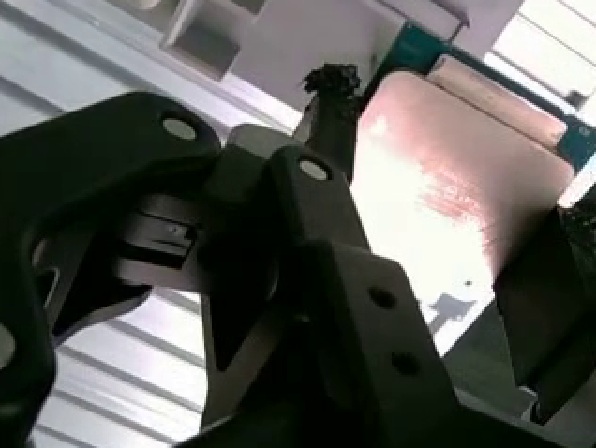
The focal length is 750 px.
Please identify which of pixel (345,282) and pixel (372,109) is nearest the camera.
Pixel (345,282) is closest.
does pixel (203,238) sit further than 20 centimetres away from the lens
no
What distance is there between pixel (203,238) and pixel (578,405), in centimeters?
The distance is about 6.1 centimetres.
